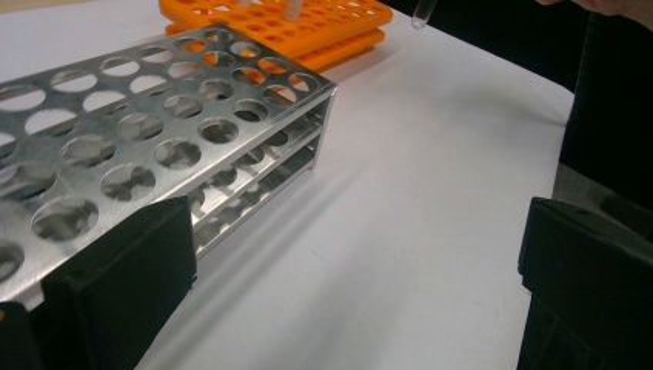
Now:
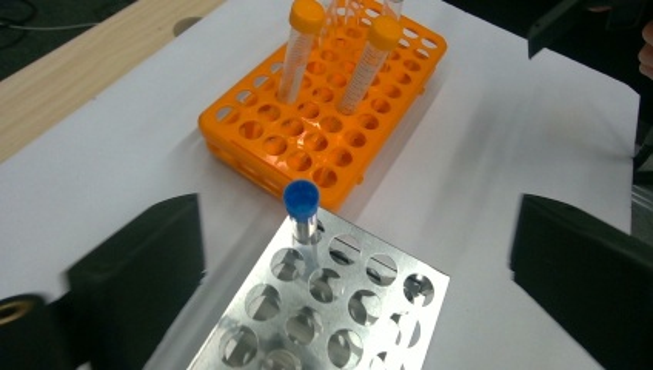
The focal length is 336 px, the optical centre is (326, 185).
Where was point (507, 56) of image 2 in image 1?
[453, 54]
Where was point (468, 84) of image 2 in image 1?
[416, 57]
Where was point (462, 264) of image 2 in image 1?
[380, 155]
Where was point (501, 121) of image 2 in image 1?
[441, 82]
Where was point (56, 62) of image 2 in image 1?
out of view
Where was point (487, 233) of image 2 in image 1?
[410, 142]
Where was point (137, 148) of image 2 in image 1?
[109, 35]
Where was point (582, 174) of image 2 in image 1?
[513, 127]
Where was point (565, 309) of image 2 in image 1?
on the gripper
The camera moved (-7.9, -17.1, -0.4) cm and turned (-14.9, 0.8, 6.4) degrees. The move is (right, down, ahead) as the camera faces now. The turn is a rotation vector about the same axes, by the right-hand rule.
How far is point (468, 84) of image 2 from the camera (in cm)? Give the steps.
Same point in image 1: (416, 57)
Lens distortion: small
With the camera's turn undone = (416, 57) rotated by (14.9, -0.8, -6.4) degrees = (402, -67)
Parallax in y = -67 − 84 = -151 px
Pixels from centre = -67 − 185 = -252 px
Depth = (focal length × move down − pixels from centre × move ahead) ÷ parallax = (336 × (-17.1) − (-252) × (-0.4)) ÷ (-151) = (-5745.6 − 100.8) ÷ (-151) = -5846.4 ÷ (-151) = 38.7 cm
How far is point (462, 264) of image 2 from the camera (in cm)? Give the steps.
Same point in image 1: (380, 155)
Lens distortion: small
With the camera's turn undone = (380, 155) rotated by (14.9, -0.8, -6.4) degrees = (369, 57)
Parallax in y = 57 − 264 = -207 px
Pixels from centre = 57 − 185 = -128 px
Depth = (focal length × move down − pixels from centre × move ahead) ÷ parallax = (336 × (-17.1) − (-128) × (-0.4)) ÷ (-207) = (-5745.6 − 51.2) ÷ (-207) = -5796.8 ÷ (-207) = 28.0 cm
